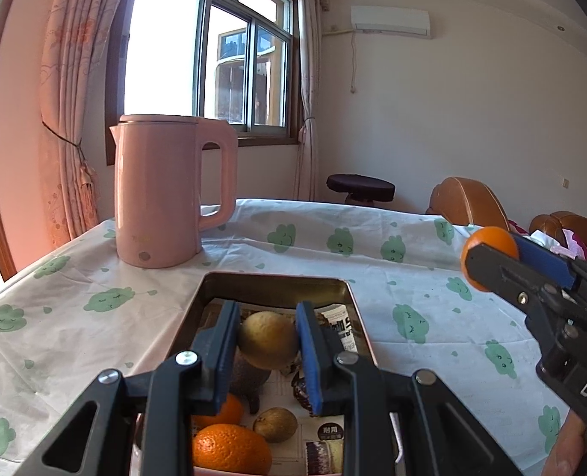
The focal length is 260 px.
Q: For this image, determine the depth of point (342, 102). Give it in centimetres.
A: roughly 234.9 centimetres
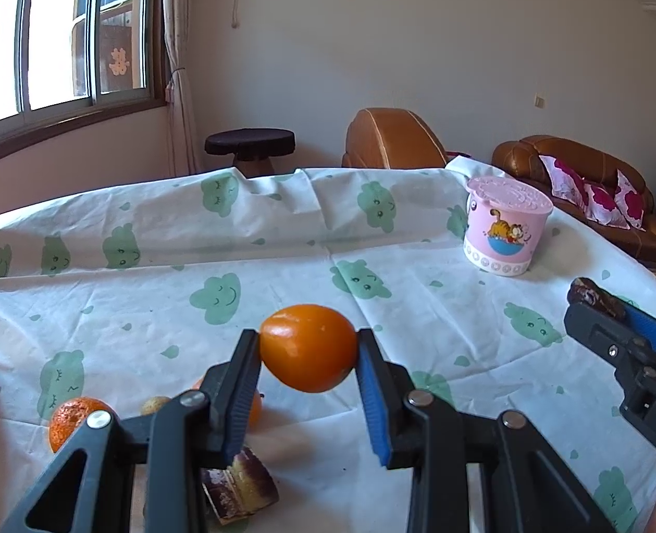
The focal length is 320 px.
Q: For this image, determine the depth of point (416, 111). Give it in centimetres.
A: roughly 219.0 centimetres
